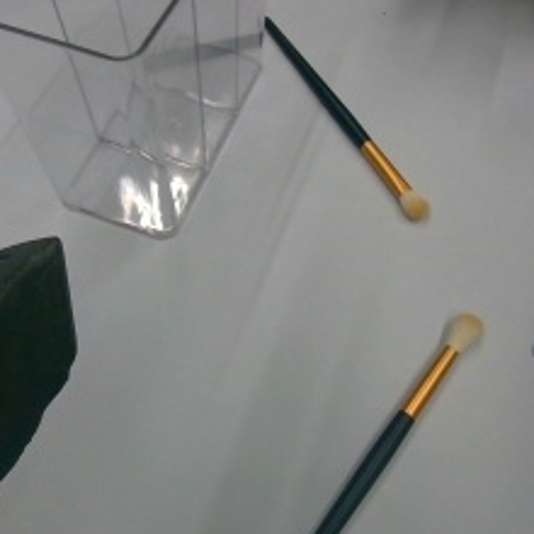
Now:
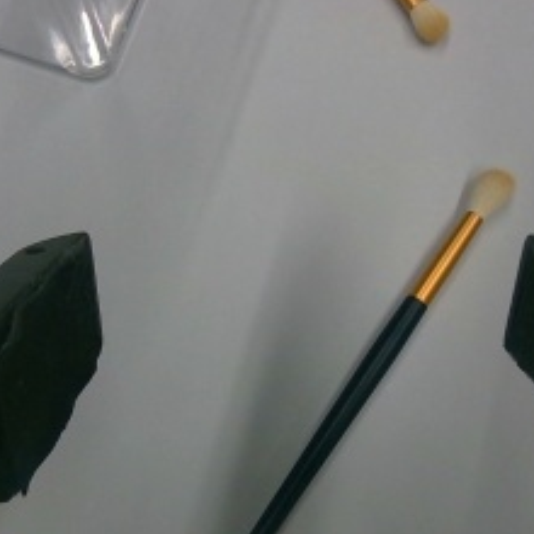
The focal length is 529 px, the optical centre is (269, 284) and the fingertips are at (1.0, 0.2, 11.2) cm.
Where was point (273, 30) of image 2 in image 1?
[297, 206]
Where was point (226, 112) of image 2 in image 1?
[260, 264]
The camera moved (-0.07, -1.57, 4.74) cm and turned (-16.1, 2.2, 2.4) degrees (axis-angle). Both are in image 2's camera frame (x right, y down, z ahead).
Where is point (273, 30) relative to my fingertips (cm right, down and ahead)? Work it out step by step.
In image 1: (297, 206)
Lens distortion: small, but the shift is too small to rely on once the turn is undone
Depth ≈ 19.0 cm
Right of the camera = (x - centre x) · depth / focal length = (273 - 269) · 19.0 / 529 = 0.1 cm
Down from the camera = (y - centre y) · depth / focal length = (30 - 284) · 19.0 / 529 = -9.1 cm
Offset = (right, down, depth) - fingertips = (0.1, -9.1, 19.0) - (1.0, 0.2, 11.2) = (-0.9, -9.3, 7.8) cm
Would the fingertips close on that exact spot? no
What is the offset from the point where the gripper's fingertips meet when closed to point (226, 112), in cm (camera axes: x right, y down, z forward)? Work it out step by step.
In image 1: (260, 264)
Lens distortion: small
With the camera's turn undone = (260, 264) rotated by (16.1, -2.2, -2.4) degrees = (234, 110)
Shift in x = 234 - 226 = 8 px, too small to triangulate
Depth ≈ 18.3 cm
Right of the camera = (x - centre x) · depth / focal length = (226 - 269) · 18.3 / 529 = -1.5 cm
Down from the camera = (y - centre y) · depth / focal length = (112 - 284) · 18.3 / 529 = -6.0 cm
Offset = (right, down, depth) - fingertips = (-1.5, -6.0, 18.3) - (1.0, 0.2, 11.2) = (-2.5, -6.2, 7.1) cm
Would the fingertips close on that exact spot? no
